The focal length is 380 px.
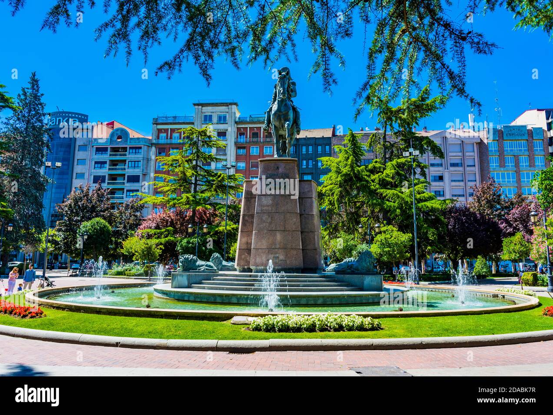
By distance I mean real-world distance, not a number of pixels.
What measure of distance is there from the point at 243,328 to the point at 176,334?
145 cm

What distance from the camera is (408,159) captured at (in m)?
35.6

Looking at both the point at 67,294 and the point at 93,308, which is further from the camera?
the point at 67,294

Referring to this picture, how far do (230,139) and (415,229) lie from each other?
4591 centimetres

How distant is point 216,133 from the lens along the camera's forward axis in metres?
70.9

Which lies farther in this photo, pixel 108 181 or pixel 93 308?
pixel 108 181

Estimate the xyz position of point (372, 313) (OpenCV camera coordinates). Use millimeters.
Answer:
(2394, 2639, 9577)

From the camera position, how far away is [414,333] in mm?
7895

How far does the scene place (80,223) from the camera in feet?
162

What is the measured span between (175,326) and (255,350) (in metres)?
2.42

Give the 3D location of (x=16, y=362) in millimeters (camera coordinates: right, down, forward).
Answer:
(-4010, 2393, 5899)

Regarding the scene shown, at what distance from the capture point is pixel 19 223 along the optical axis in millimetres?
42448

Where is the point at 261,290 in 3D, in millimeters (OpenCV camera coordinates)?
(-499, 2806, 12936)

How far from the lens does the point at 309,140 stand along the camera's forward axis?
74.5m

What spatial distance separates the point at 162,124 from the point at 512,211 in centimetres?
5902

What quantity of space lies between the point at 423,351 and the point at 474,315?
4.41m

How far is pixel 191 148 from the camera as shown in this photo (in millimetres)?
38788

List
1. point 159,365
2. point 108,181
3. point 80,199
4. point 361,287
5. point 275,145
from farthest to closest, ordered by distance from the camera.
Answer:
point 108,181, point 80,199, point 275,145, point 361,287, point 159,365

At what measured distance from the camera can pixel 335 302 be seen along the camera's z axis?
12.3 meters

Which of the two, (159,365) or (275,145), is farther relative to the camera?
(275,145)

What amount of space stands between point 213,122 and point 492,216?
48226mm

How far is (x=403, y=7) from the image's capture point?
4332 mm
